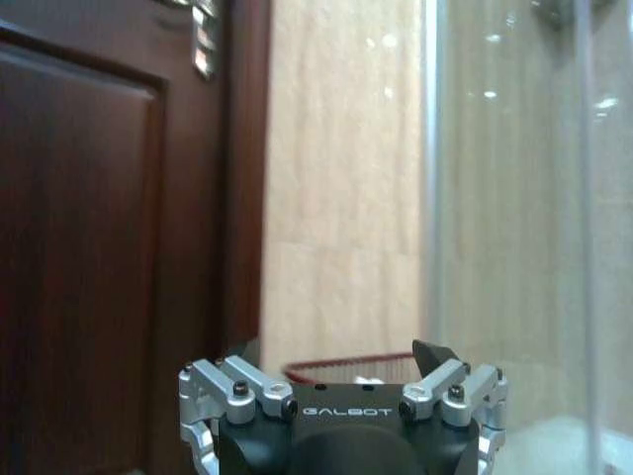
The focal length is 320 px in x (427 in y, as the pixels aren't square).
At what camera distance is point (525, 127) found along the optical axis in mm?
1169

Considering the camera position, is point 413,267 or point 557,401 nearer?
point 413,267

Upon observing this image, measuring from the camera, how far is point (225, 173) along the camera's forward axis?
69.5cm

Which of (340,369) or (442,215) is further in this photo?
(442,215)

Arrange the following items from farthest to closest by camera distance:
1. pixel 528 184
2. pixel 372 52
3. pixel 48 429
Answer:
pixel 528 184 → pixel 372 52 → pixel 48 429

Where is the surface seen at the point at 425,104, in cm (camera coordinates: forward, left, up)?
(88.8, -29.7, 28.5)

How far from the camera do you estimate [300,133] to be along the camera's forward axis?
71.2 cm

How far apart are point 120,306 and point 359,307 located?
1.602 feet

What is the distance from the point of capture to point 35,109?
1.833 feet

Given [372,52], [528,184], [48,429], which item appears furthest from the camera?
[528,184]

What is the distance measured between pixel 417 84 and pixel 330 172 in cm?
35.9

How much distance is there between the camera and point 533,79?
1212 mm

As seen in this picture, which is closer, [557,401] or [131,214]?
[131,214]

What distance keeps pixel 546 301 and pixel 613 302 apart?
195 millimetres

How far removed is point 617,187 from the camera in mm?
1108

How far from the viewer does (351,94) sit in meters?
0.78

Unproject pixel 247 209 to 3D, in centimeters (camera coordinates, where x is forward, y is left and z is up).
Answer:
(63.4, 13.9, 4.8)

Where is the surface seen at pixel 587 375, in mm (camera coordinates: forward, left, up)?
(1137, -960, -358)

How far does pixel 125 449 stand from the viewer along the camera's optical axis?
23.33 inches

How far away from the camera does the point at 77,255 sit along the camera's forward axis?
57.5 centimetres

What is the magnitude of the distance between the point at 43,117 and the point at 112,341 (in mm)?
320

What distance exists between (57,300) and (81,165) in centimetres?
18.4

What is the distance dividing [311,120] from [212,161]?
22.8 centimetres
